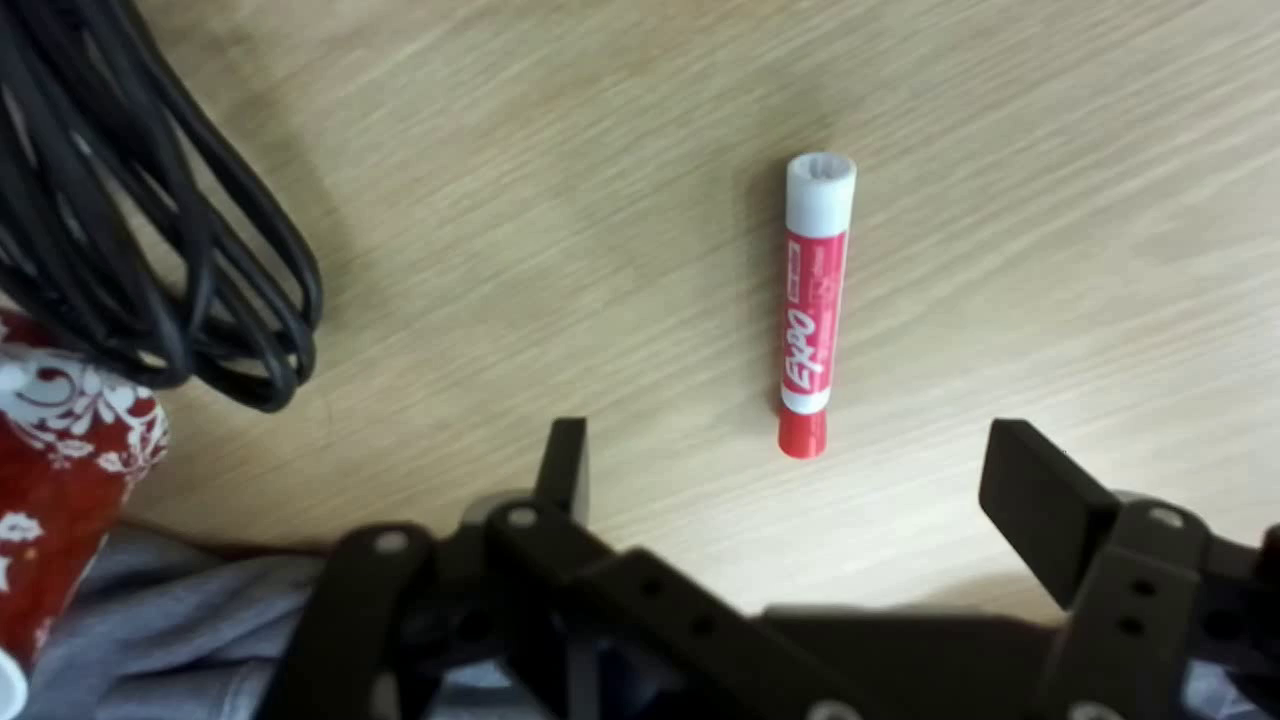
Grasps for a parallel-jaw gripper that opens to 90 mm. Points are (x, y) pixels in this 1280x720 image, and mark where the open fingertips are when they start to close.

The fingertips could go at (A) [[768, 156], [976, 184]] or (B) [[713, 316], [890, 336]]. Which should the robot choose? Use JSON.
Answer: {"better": "B", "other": "off_balance"}

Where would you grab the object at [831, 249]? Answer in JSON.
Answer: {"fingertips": [[747, 327], [861, 312]]}

